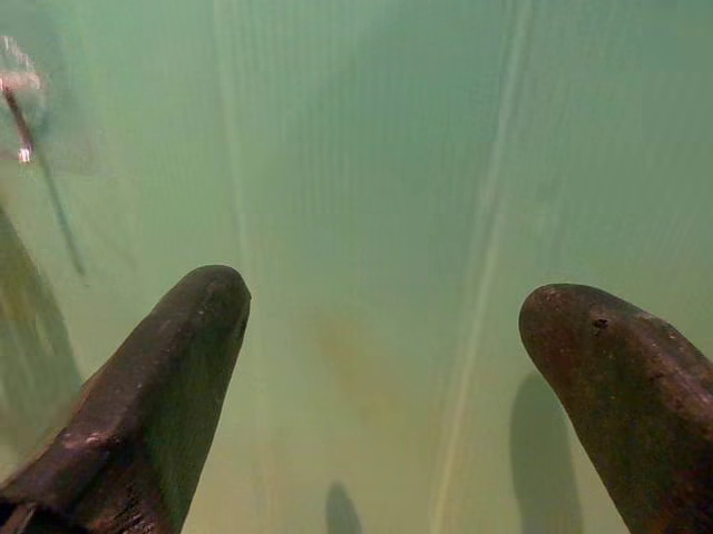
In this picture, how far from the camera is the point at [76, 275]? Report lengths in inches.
8.1 in

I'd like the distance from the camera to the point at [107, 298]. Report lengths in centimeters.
20.3 cm

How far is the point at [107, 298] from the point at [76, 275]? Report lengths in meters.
0.019 m

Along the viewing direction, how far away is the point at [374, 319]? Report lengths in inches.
5.9 in

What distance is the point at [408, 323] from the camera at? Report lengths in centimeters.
14.5 cm

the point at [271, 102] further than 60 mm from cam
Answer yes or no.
yes

